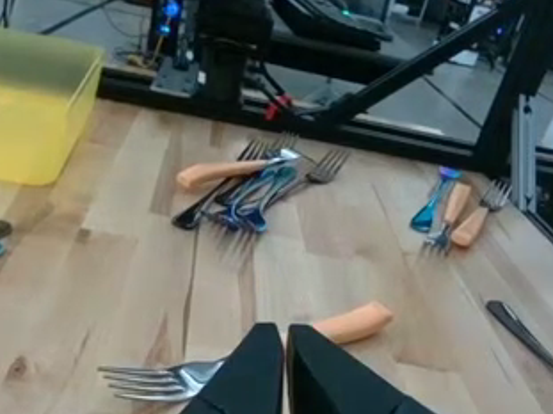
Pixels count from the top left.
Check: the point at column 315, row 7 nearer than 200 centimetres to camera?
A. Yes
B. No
A.
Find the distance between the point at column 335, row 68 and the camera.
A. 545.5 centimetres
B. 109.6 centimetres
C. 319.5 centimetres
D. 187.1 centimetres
B.
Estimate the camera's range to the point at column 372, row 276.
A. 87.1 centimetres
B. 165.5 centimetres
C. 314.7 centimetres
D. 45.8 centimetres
D.
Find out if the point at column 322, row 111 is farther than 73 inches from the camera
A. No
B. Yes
A.
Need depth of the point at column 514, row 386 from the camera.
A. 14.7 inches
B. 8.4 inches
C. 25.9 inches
A.
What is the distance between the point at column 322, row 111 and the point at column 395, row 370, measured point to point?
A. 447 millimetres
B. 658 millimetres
A.
